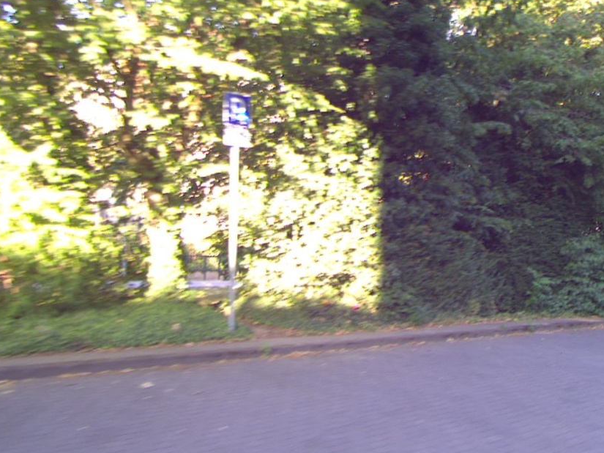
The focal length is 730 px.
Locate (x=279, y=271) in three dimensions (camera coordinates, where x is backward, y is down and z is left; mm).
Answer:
(-12672, 763, 390)

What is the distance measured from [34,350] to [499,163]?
377 inches

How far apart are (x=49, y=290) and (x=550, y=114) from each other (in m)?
9.86

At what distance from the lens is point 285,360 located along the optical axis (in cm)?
867

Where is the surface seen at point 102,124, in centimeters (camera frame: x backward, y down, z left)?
(-1234, -165, 334)

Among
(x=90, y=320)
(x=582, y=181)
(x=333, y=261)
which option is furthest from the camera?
(x=582, y=181)

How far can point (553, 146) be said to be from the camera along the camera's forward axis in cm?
1472

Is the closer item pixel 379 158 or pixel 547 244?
pixel 379 158

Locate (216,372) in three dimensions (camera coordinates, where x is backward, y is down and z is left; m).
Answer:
(-7.82, 1.52, 0.93)

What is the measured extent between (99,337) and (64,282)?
1.03m

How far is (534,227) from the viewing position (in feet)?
47.8

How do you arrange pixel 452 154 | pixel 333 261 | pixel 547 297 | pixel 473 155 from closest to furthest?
pixel 333 261 < pixel 473 155 < pixel 452 154 < pixel 547 297

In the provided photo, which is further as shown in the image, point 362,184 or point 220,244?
point 220,244

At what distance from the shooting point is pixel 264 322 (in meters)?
11.1

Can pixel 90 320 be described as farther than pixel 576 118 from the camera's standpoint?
No

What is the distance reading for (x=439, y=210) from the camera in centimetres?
1352

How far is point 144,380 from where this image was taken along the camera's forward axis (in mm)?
7133

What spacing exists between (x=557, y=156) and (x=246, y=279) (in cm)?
717

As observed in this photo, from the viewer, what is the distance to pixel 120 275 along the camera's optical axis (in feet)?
37.3

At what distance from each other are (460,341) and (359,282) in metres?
1.85

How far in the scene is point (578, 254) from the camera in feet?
50.1

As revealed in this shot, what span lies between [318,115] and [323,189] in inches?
46.1

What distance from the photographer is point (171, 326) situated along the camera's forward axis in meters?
9.21
